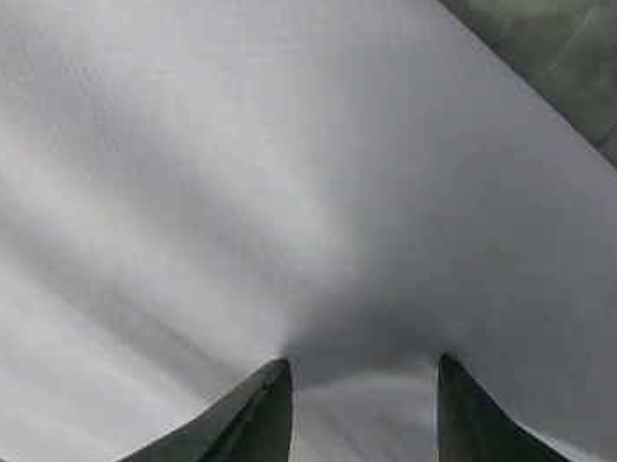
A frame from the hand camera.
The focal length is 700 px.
> How far across, left or right, is the white cloth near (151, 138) from the jaws?
Options: left by 36 mm | right by 36 mm
left by 36 mm
> Still short of the white cloth after the jaws advance 33 mm straight ahead?
Options: Yes | No
No
